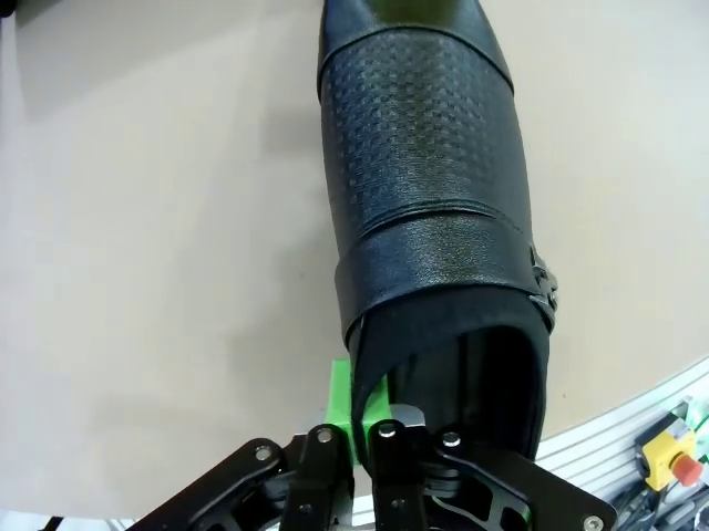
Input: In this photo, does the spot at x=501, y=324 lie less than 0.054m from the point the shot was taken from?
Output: Nope.
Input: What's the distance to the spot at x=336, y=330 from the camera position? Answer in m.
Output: 0.206m.
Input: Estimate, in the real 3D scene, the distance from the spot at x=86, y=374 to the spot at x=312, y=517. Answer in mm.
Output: 200mm.
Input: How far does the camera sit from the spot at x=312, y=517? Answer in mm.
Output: 79mm.
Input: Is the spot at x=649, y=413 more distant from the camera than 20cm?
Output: Yep.
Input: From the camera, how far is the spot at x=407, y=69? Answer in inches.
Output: 4.9in.
